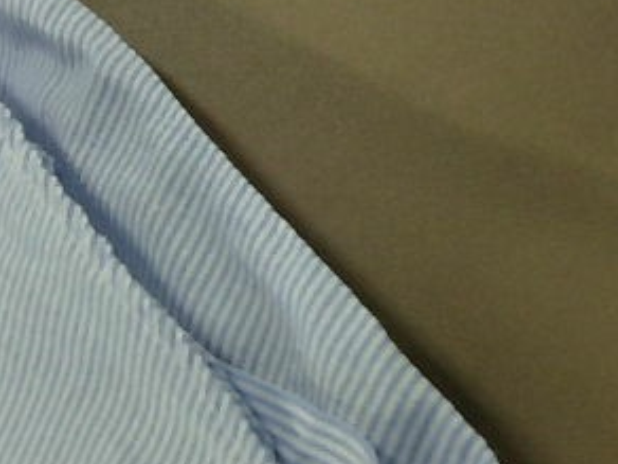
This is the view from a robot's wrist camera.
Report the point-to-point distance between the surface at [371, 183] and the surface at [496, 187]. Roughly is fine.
0.03 metres
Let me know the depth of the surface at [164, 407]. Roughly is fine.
0.19 metres
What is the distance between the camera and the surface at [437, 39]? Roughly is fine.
0.20 metres
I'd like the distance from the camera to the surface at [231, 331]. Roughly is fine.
0.20 metres
